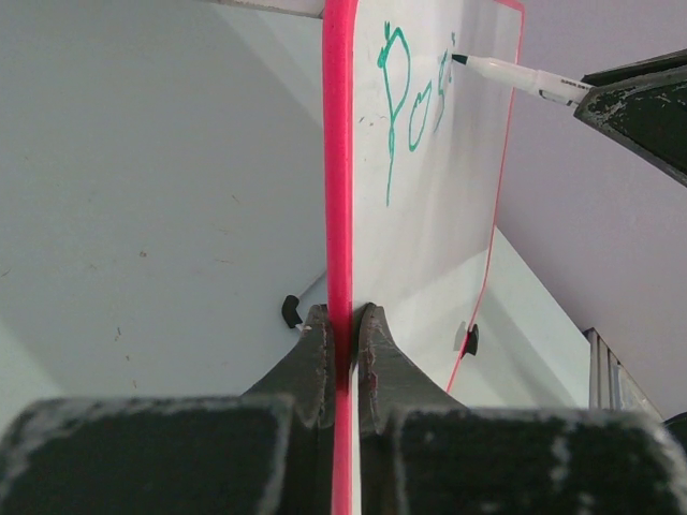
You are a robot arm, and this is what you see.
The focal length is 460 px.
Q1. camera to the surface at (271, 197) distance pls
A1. Approximately 41.7 centimeters.

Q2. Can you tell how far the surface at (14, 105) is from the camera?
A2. Approximately 29.6 centimeters.

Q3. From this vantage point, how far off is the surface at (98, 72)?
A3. Approximately 36.3 centimeters.

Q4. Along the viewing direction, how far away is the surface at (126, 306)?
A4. Approximately 27.1 centimeters.

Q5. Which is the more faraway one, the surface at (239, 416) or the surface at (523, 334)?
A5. The surface at (523, 334).

